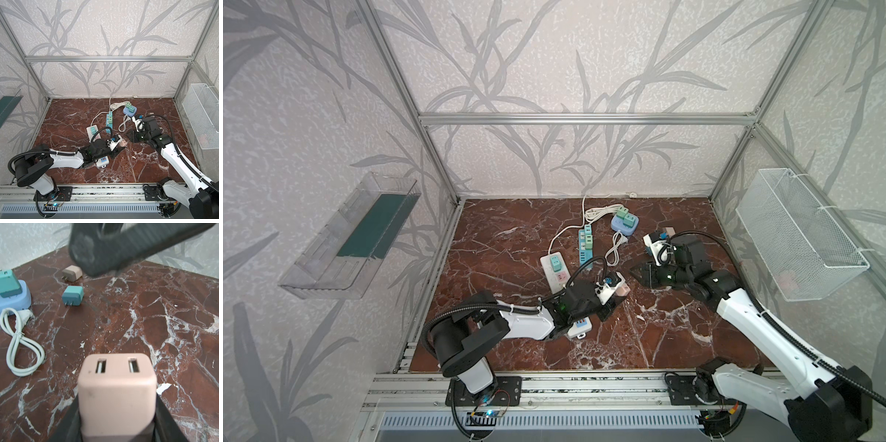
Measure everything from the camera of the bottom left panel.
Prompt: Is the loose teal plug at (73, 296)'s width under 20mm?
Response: No

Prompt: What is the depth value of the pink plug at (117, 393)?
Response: 66mm

